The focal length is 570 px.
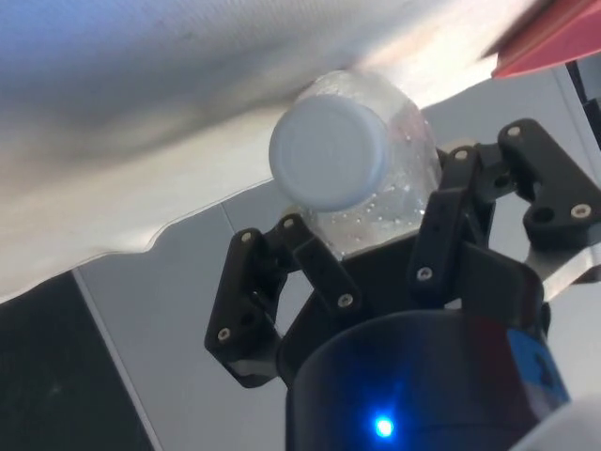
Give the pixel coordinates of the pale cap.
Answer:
[329, 150]

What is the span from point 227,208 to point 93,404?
20.67 inches

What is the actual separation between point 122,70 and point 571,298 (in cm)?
122.2

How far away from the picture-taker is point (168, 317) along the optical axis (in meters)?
1.358

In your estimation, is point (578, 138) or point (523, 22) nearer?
point (523, 22)

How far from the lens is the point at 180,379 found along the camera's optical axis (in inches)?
54.55

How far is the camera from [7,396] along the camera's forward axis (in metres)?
1.058

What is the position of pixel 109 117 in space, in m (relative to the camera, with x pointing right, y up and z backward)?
(-0.051, 0.031, -0.151)

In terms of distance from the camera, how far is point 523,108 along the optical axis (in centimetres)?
116.1

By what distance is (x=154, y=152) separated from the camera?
0.227 meters

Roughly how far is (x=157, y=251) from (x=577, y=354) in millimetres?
942

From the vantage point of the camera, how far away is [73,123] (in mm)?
143

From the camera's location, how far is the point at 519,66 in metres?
0.424

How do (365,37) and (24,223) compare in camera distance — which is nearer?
(365,37)

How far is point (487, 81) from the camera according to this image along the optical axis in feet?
3.820

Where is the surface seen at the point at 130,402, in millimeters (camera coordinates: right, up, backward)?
(-416, -403, -1388)

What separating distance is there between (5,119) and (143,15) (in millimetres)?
44

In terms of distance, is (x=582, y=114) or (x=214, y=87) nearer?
(x=214, y=87)
